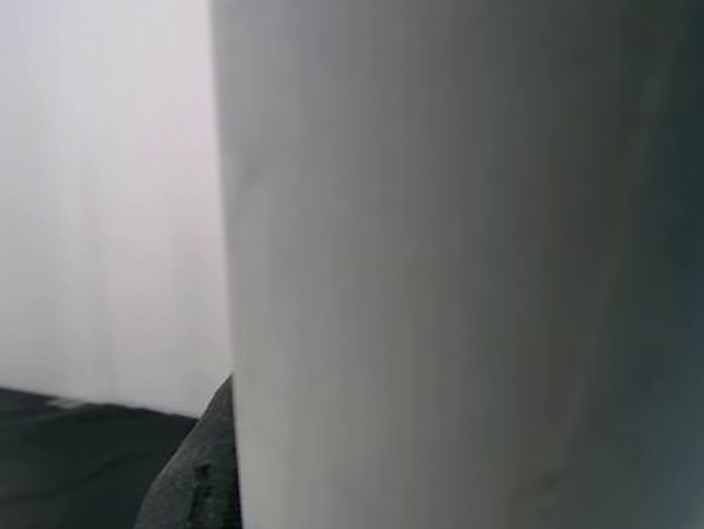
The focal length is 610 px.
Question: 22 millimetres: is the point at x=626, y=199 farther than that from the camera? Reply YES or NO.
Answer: YES

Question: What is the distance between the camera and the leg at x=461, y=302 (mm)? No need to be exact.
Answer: 54 millimetres

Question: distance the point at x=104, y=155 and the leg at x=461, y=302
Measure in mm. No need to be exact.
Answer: 854 millimetres

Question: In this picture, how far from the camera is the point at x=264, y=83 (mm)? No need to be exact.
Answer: 65 millimetres

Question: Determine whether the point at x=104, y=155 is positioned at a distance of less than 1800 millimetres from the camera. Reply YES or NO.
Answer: YES

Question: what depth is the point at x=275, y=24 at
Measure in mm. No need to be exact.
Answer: 64 millimetres

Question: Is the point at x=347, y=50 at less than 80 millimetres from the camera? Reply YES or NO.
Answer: YES

